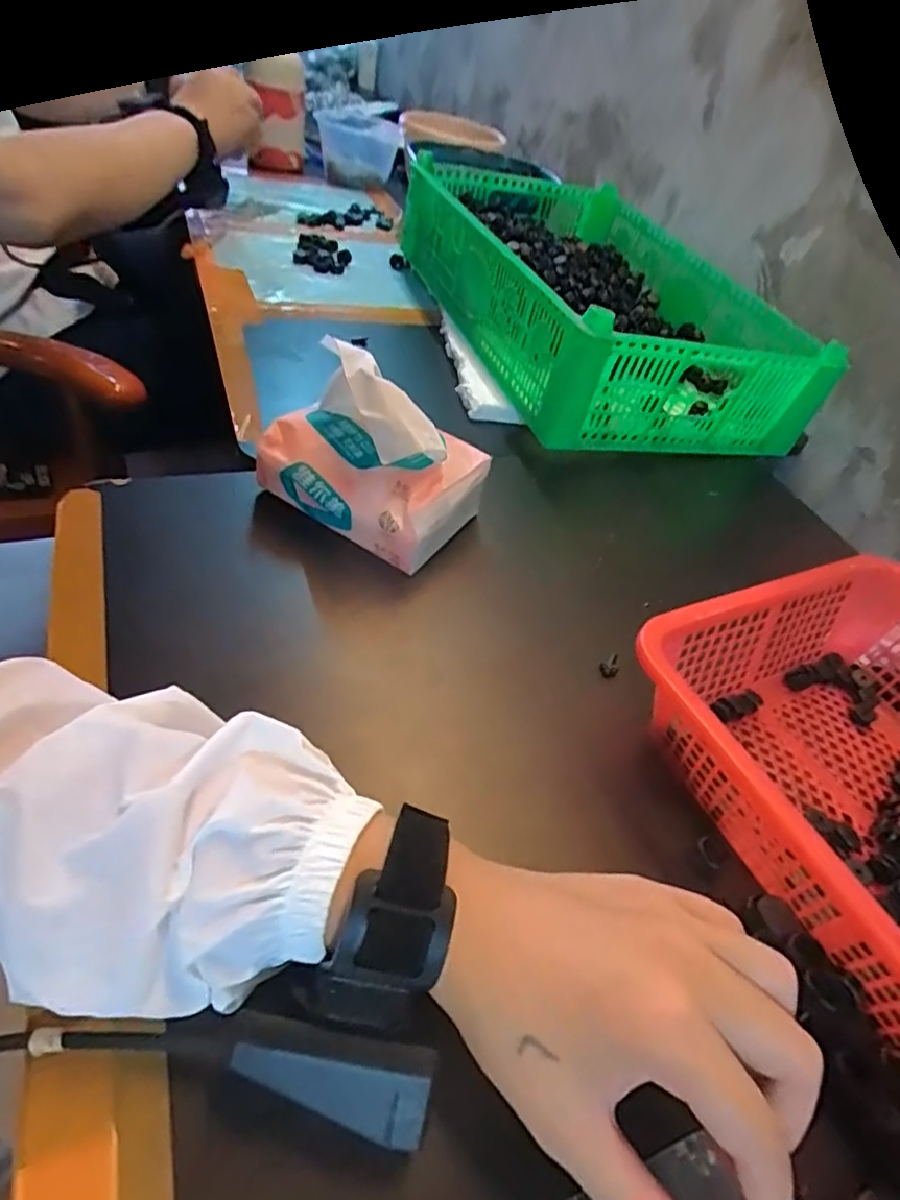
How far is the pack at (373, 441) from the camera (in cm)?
42.6
